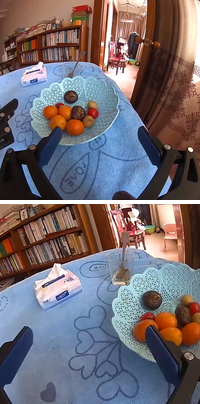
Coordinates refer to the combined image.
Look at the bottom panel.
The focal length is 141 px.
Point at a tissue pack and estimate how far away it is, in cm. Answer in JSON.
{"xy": [57, 291], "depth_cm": 36.2}
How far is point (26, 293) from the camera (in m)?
0.457
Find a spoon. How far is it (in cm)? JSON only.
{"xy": [120, 271], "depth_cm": 34.5}
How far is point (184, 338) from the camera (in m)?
0.163
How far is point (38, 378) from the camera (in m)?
0.199
